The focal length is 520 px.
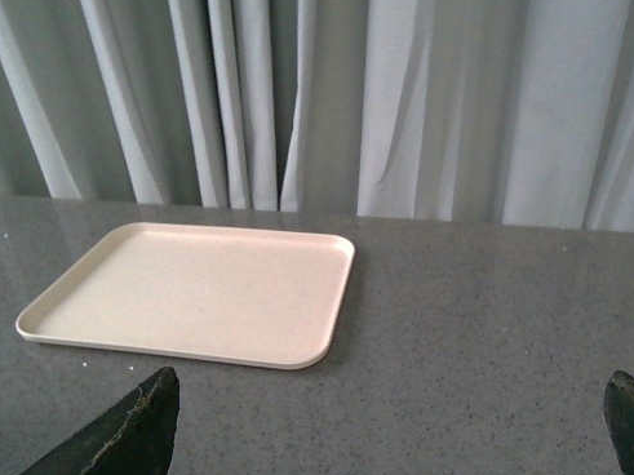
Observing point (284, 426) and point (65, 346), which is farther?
point (65, 346)

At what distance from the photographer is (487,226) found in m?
0.672

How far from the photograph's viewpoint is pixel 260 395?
0.421m

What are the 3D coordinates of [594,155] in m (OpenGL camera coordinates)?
(0.320, 0.095, -0.578)

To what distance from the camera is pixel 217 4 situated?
0.596 meters

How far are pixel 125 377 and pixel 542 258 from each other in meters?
0.469

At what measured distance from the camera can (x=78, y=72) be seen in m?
0.722

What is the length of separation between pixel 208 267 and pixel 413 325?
0.250m

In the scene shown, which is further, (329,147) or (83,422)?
(329,147)

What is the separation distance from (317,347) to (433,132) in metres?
0.302

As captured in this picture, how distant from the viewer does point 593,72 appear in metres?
0.527

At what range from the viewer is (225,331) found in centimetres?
49.5

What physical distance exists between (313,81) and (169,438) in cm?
57.7

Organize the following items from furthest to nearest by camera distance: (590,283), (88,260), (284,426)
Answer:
(88,260)
(590,283)
(284,426)

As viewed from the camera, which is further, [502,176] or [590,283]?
[502,176]

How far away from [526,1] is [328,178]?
0.314 m

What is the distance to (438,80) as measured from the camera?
1.889 ft

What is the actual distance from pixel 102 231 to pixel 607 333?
2.009ft

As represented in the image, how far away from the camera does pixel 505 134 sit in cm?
62.1

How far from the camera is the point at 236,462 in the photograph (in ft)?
1.192

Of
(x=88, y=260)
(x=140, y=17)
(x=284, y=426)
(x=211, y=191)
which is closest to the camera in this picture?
(x=284, y=426)

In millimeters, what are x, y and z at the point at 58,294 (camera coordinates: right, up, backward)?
(-271, -61, -554)

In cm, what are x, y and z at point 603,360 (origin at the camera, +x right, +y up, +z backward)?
(25.6, -11.0, -43.5)
